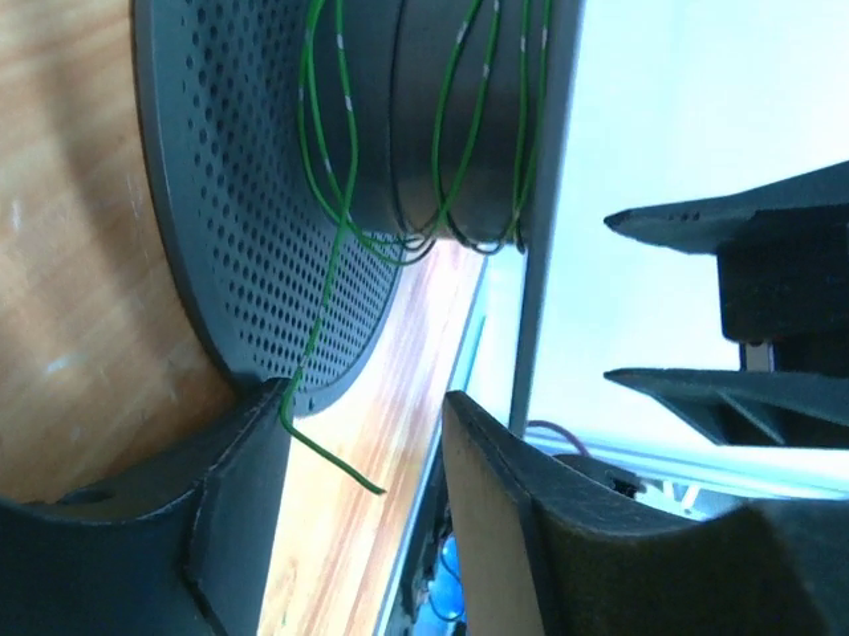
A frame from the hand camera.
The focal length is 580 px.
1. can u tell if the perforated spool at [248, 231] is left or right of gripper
left
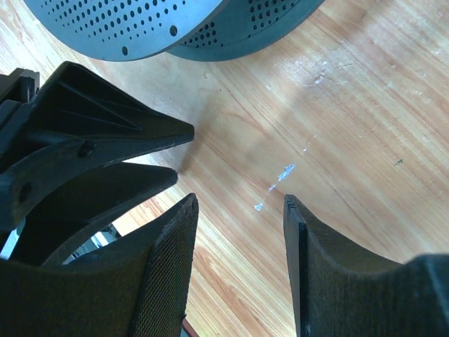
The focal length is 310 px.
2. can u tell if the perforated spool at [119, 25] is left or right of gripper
left
